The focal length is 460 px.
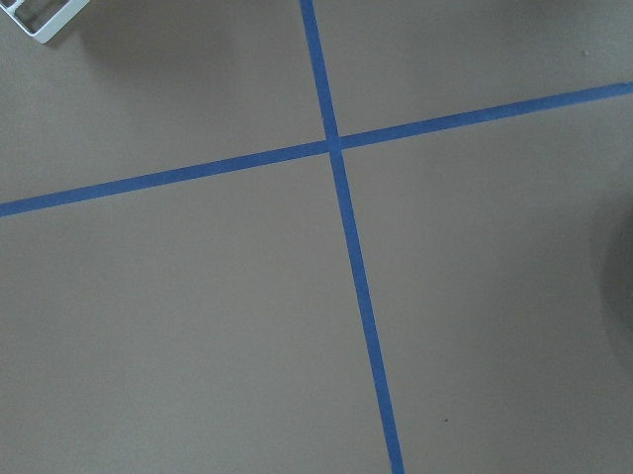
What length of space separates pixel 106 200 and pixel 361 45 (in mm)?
233

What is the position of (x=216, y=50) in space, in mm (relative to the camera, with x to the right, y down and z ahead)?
(-78, -147, 358)

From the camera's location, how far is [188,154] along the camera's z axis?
14.15 inches

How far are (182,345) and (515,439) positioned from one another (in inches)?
10.78

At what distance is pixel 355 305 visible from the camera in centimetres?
36.1

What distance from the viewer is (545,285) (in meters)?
0.361

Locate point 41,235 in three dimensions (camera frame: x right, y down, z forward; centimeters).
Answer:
(-21.7, -0.3, 36.1)

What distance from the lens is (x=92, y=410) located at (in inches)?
14.34

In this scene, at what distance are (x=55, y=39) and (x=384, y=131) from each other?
0.875ft

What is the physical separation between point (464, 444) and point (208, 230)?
264 millimetres

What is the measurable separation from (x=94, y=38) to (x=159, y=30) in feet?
0.169

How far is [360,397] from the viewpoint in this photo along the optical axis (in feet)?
1.190

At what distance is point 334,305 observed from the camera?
1.186ft

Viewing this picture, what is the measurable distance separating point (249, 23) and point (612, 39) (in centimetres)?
28.3

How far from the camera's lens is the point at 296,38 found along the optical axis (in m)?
0.357

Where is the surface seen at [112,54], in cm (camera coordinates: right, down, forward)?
(-16.0, -14.5, 35.8)

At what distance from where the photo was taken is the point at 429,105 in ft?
1.174

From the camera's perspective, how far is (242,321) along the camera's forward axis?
1.188 ft
